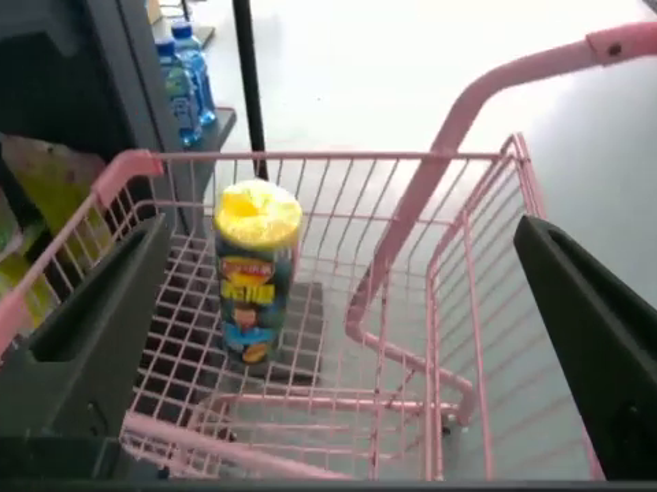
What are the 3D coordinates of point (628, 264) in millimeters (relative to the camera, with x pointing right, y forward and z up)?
(914, 1423, -57)

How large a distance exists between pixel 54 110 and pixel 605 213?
5.437 ft

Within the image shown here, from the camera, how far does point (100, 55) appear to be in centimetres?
49.4

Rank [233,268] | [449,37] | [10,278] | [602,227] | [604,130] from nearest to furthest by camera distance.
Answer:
[233,268]
[10,278]
[602,227]
[604,130]
[449,37]

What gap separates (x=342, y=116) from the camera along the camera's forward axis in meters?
2.027

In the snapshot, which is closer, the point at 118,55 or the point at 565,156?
the point at 118,55

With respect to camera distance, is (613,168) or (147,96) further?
(613,168)

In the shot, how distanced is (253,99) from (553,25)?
2.815 metres

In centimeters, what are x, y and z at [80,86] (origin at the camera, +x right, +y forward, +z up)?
(-29.4, 51.5, 18.8)

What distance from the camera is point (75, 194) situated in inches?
22.06

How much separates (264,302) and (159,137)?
376 mm

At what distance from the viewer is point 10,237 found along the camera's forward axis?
0.451 metres

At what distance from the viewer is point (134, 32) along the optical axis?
545 mm

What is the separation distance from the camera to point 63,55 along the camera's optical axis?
485 millimetres

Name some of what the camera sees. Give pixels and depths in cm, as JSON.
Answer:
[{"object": "can", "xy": [256, 274], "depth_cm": 36.0}]

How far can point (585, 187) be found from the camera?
1.690 metres

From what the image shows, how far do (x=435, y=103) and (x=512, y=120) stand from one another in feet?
1.136

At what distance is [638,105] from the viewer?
2120 millimetres
